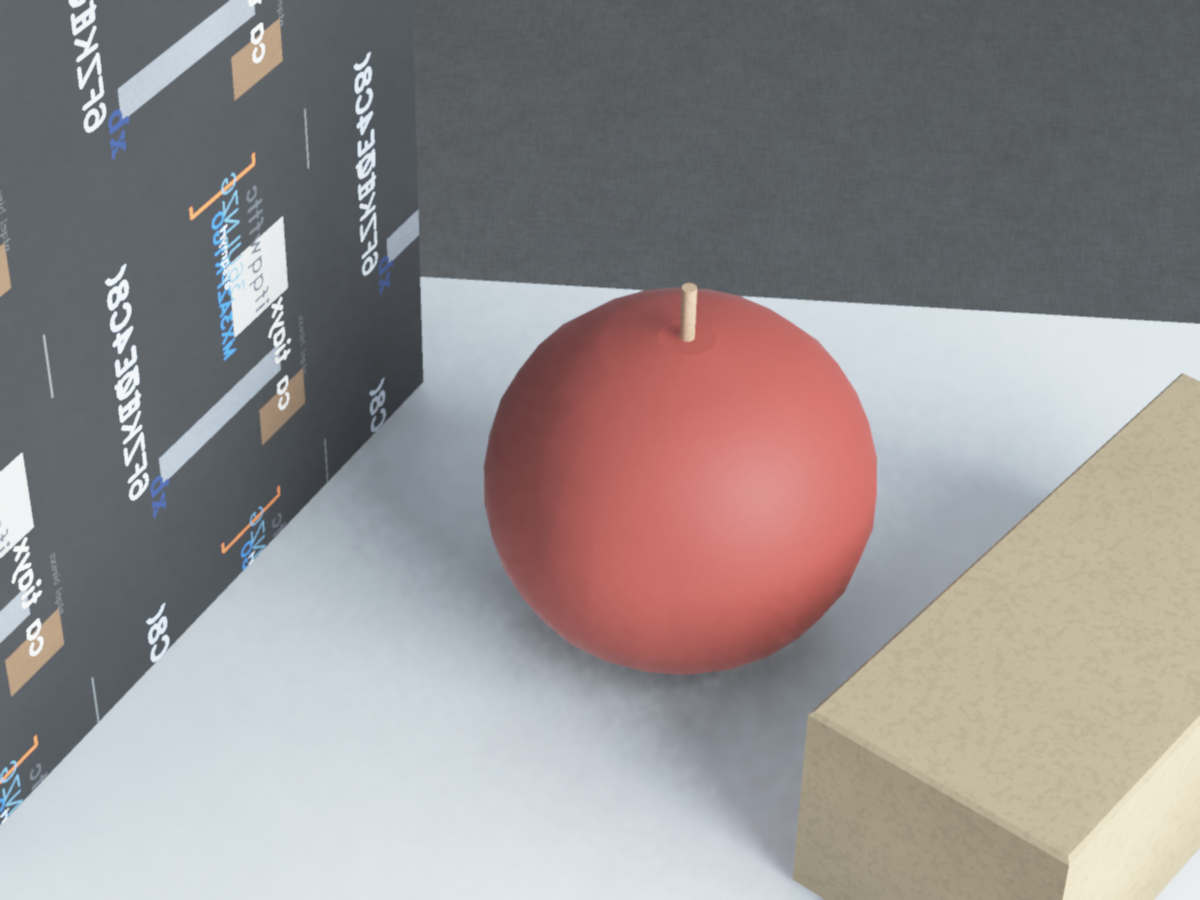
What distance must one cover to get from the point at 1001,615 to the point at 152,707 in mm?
147

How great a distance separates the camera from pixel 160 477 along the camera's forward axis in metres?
0.46

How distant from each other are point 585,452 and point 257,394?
7.0 cm

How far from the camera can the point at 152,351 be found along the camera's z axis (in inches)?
17.62

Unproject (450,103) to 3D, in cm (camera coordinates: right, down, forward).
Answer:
(-18.6, -43.1, 341.2)

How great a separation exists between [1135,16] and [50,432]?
3320 mm

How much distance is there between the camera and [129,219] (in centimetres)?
42.9

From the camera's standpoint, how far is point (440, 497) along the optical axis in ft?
1.70

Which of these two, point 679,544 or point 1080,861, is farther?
point 679,544

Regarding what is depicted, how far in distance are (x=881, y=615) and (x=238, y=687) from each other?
11.6 cm

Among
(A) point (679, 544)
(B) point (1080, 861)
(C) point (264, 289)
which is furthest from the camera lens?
(C) point (264, 289)

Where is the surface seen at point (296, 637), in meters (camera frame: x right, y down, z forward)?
(-0.054, 0.033, 0.489)

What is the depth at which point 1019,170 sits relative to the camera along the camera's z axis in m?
3.32

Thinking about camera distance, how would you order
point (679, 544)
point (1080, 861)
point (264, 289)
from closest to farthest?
point (1080, 861)
point (679, 544)
point (264, 289)

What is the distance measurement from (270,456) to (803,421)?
0.10m

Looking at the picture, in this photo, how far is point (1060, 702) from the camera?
42.4 centimetres

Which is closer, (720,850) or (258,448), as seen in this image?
(720,850)

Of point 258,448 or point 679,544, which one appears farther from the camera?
point 258,448

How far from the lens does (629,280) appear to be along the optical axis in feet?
10.28

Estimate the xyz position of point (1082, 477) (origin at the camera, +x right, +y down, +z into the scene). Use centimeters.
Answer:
(8.2, 0.5, 46.5)

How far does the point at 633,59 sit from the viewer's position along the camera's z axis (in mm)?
3499

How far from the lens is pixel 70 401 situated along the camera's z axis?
0.43m

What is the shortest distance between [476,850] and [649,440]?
0.07m
